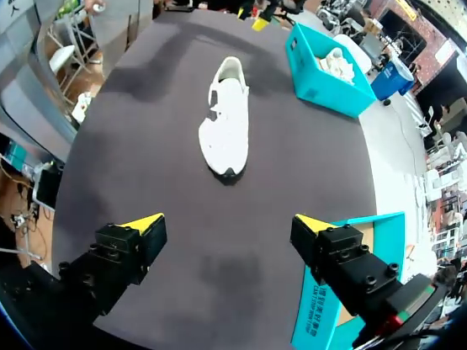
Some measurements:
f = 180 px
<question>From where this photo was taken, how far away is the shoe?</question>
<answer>roughly 36 cm</answer>
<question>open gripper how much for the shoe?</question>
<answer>roughly 10 cm</answer>
